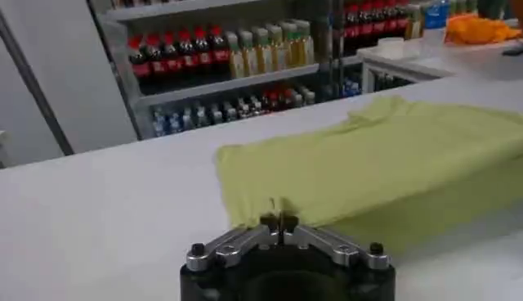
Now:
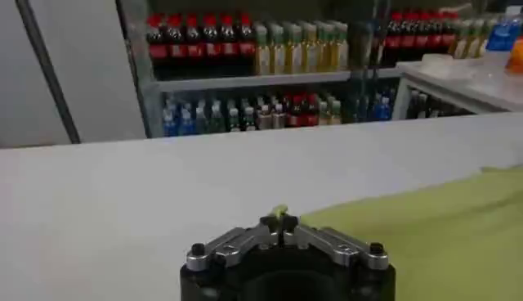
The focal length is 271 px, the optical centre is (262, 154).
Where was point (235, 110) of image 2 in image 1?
[219, 113]
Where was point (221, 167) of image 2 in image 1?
[201, 151]
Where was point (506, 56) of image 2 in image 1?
[442, 32]
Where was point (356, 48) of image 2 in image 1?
[320, 42]
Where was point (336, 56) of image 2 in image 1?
[303, 51]
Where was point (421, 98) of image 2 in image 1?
[388, 79]
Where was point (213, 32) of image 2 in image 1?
[189, 45]
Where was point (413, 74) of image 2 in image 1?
[372, 58]
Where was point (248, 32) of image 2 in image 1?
[221, 41]
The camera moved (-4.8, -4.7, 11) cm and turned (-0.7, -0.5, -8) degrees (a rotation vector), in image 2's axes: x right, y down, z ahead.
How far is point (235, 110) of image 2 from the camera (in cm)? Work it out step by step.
Match in image 1: (219, 113)
Lens distortion: small
With the camera's turn undone = (219, 113) rotated by (0.7, 0.5, 8) degrees = (228, 104)
Shift in x = 228 − 235 = -7 px, too small to triangulate
Estimated depth ≈ 124.6 cm
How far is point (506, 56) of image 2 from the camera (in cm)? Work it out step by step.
Match in image 1: (442, 32)
Lens distortion: small
With the camera's turn undone = (442, 32) rotated by (0.7, 0.5, 8) degrees = (462, 54)
Shift in x = 462 − 506 = -44 px
Pixels from centre = 462 − 262 = 200 px
Depth = (focal length × move right − pixels from centre × move ahead) ÷ shift = (271 × (-4.8) − 200 × 11) ÷ (-44) = (-1300.8 − 2200) ÷ (-44) = -3500.8 ÷ (-44) = 79.6 cm
